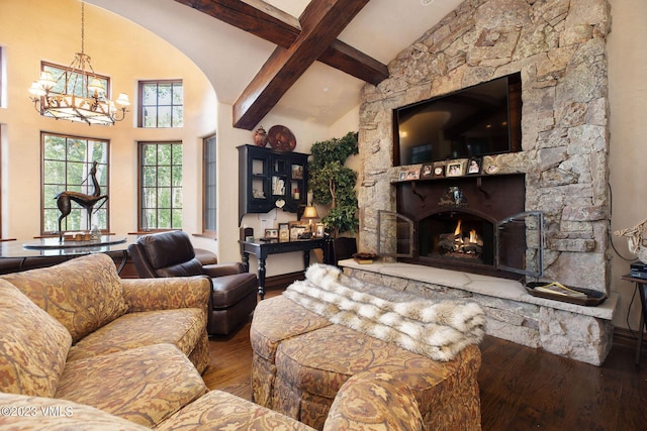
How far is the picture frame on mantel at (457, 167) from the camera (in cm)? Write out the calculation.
Edges: (445, 167), (466, 167)
Real size: about 23.0 cm
Size in pixels = 466 - 445 = 21 px
Focal length: about 300 px
Depth = focal length * real size / size in pixels = 300 * 23.0 / 21 = 328.6 cm
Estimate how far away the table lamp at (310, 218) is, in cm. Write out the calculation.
Edges: (316, 207), (309, 229)
Real size: about 33.4 cm
Size in pixels = sqrt((316 - 309)^2 + (229 - 207)^2) = 23 px
Depth = focal length * real size / size in pixels = 300 * 33.4 / 23 = 435.7 cm
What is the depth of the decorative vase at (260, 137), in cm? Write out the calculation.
Edges: (261, 126), (261, 146)
Real size: about 28.0 cm
Size in pixels = 146 - 126 = 20 px
Depth = focal length * real size / size in pixels = 300 * 28.0 / 20 = 420.0 cm
